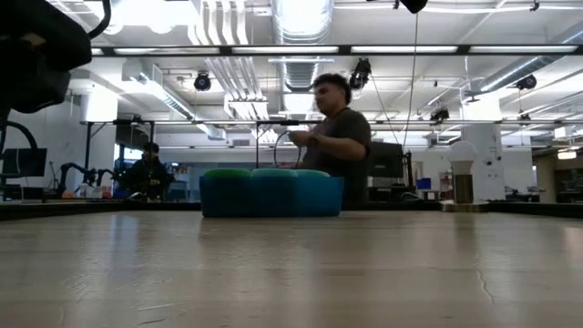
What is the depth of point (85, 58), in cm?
20.7
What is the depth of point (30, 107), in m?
0.27
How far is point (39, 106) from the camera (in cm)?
26.8
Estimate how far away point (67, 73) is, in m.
0.27
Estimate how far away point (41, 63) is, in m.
0.25
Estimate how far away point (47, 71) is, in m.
0.25
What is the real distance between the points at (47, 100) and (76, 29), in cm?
10.4
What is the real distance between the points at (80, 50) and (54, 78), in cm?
8.5
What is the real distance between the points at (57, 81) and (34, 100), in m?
0.03
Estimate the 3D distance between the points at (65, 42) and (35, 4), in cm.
2.3
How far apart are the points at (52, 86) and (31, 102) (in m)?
0.03
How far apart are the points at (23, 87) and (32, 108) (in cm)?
8.5
